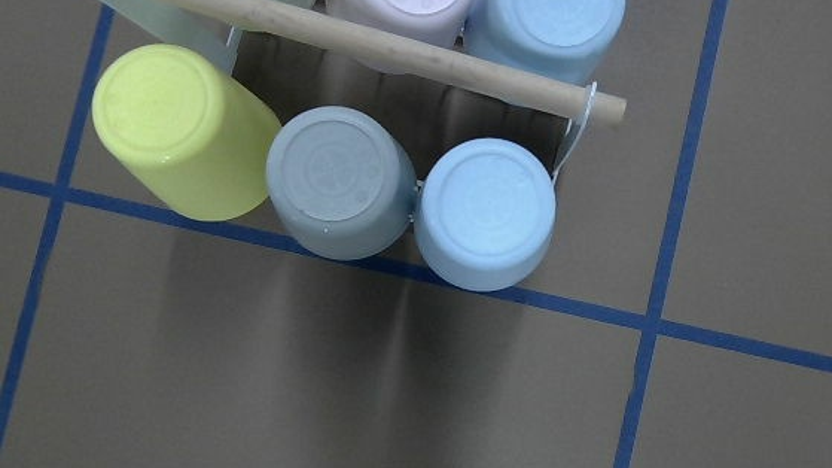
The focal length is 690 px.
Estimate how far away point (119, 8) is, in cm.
31.7
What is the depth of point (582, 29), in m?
0.292
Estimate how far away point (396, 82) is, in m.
0.451
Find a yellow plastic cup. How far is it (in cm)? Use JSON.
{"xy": [183, 125], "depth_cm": 30.0}
